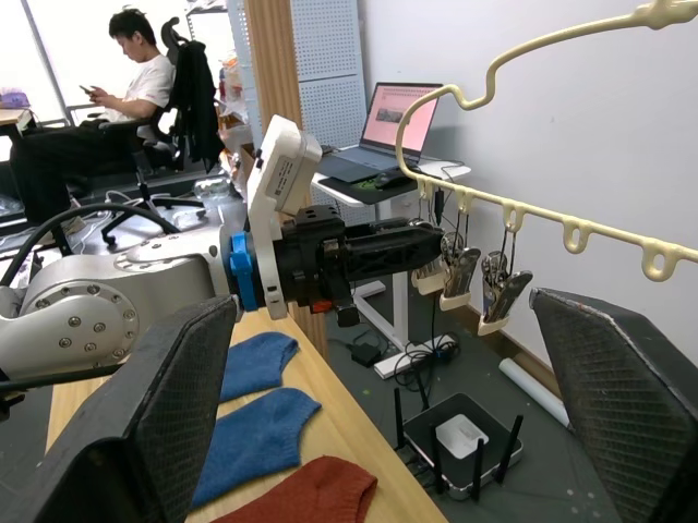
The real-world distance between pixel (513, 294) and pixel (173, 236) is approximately 0.202 m.
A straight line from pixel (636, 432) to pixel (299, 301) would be 0.211 m long.
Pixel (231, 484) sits 0.355 m from the camera.
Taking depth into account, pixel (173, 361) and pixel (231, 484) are 0.341 m apart.
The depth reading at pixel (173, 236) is 0.254 m.
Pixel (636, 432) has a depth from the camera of 0.069 m.
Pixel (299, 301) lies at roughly 0.266 m from the camera.
